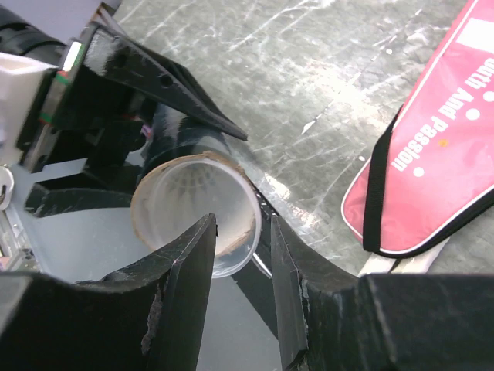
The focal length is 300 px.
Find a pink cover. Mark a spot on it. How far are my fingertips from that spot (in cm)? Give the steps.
Where the fingertips would meet: pixel (242, 221), depth ≈ 14.9 cm
Pink cover: pixel (441, 150), depth ≈ 32.2 cm
Forward = object depth - fingertip depth = 32.2 - 14.9 = 17.3 cm
Right of the fingertips ≈ 20.8 cm
Down from the fingertips ≈ -5.5 cm
Distance = √(forward² + right² + down²) = √(17.3² + 20.8² + (-5.5)²) = 27.6 cm
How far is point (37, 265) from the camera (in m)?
0.682
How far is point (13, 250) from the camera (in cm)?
72.1
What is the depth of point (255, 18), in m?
0.486
